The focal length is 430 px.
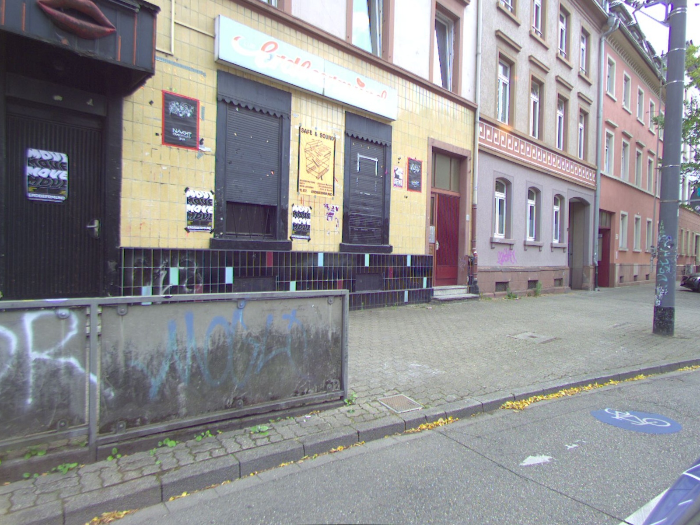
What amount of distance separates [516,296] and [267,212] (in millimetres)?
8431

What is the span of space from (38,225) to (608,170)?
20824 mm

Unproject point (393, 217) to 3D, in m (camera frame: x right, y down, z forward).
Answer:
(0.98, -0.97, 9.68)

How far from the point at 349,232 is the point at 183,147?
11.4ft

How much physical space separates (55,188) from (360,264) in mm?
5300

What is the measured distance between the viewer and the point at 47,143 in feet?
17.6

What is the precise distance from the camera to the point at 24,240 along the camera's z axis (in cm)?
528

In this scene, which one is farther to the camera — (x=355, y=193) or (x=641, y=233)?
(x=641, y=233)

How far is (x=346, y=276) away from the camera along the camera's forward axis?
28.2ft

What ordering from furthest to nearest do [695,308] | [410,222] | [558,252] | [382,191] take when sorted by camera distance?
[558,252]
[695,308]
[410,222]
[382,191]

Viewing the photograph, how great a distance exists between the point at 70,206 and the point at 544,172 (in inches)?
555

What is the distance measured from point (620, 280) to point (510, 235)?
36.7 ft

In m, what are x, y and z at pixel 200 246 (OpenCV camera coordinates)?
(-2.26, -0.23, 6.56)

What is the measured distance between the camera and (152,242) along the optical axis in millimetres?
6165

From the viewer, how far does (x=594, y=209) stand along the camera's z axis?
1852cm

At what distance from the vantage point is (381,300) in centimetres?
923

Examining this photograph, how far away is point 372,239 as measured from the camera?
9.23 m

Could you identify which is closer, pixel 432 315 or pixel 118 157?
pixel 118 157

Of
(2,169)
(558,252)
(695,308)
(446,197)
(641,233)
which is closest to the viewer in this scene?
(2,169)

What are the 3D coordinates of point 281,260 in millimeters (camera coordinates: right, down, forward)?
(-1180, -34, 7522)

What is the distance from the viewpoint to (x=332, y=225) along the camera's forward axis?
8442 mm

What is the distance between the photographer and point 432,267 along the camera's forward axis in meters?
10.5

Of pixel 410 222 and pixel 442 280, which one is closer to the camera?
pixel 410 222
